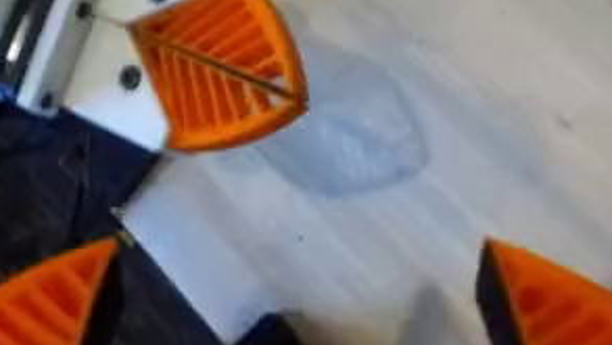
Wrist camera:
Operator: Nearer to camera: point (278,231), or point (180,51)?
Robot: point (180,51)
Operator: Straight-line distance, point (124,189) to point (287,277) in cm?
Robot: 12.8
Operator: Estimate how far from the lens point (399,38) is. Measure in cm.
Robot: 45.6
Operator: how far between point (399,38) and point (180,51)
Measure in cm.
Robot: 18.7
